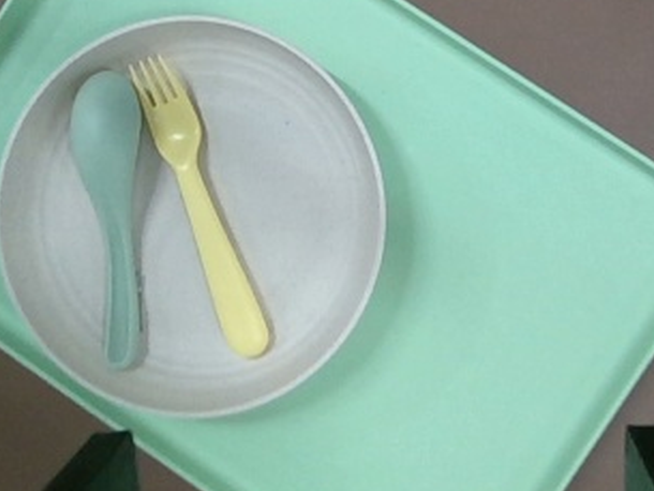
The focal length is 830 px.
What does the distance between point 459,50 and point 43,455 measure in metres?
0.31

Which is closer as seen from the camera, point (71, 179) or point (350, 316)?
point (350, 316)

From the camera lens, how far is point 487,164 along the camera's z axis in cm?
41.8

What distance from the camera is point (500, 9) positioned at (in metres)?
0.41

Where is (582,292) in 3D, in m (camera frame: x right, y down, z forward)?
(0.130, 0.024, 0.415)

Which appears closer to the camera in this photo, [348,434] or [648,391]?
[648,391]

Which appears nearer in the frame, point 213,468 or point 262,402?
point 262,402

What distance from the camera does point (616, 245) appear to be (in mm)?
409

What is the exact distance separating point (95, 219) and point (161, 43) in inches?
3.87

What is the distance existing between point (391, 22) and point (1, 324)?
0.26 m

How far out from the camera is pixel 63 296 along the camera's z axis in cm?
45.5

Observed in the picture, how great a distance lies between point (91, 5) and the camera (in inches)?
17.67

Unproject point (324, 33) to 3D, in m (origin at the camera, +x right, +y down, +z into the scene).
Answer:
(-0.001, -0.111, 0.427)

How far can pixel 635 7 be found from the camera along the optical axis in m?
0.40

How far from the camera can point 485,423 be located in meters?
0.43

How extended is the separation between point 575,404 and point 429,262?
0.338 feet

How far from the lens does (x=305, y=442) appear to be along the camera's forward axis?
0.45 m

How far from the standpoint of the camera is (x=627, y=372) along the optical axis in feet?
1.35

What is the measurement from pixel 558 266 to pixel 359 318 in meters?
0.11

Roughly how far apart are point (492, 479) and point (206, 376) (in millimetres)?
156

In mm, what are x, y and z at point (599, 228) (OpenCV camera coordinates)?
(138, -8, 410)
